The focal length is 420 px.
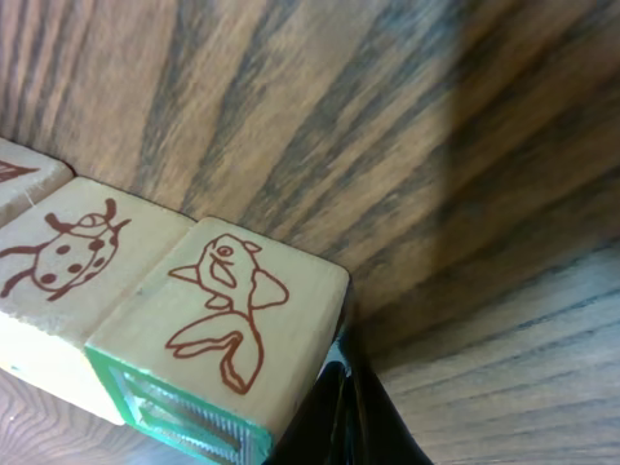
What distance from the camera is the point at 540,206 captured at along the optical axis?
0.052 m

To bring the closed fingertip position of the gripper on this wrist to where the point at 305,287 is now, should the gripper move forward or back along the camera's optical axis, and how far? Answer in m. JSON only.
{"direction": "back", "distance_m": 0.023}

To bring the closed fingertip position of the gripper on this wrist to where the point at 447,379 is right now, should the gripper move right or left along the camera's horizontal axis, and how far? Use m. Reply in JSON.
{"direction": "right", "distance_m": 0.021}

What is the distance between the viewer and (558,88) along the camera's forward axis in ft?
0.141

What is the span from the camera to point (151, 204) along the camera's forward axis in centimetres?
8.5

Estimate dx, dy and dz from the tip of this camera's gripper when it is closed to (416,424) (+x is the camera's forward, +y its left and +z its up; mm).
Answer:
(7, -18, -13)

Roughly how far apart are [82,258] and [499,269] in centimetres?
6.9

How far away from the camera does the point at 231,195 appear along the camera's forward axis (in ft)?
0.247

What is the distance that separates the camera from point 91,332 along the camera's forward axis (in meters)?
0.067

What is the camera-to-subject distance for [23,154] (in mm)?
88

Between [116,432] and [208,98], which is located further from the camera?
[116,432]

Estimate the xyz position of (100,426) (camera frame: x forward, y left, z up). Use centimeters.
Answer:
(23.4, 11.2, -10.5)

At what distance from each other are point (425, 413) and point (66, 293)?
78 millimetres

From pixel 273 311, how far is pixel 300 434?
0.019 meters

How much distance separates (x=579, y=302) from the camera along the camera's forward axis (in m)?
0.059

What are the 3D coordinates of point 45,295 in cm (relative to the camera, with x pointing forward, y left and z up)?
(7.0, 4.2, -1.0)

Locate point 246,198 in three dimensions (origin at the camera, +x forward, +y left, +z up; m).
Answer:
(0.074, 0.011, 0.006)

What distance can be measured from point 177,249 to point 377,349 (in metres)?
0.045

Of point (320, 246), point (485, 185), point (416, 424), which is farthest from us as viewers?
point (416, 424)

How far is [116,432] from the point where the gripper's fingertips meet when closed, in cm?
18.4

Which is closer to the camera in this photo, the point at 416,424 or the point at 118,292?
the point at 118,292

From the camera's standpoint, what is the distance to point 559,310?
0.062 m

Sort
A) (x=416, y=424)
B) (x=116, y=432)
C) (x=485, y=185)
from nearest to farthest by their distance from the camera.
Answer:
(x=485, y=185) → (x=416, y=424) → (x=116, y=432)

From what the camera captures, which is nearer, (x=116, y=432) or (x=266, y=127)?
(x=266, y=127)

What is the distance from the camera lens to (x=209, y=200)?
0.079 meters

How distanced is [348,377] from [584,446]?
0.050 metres

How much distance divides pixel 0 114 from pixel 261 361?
0.238 feet
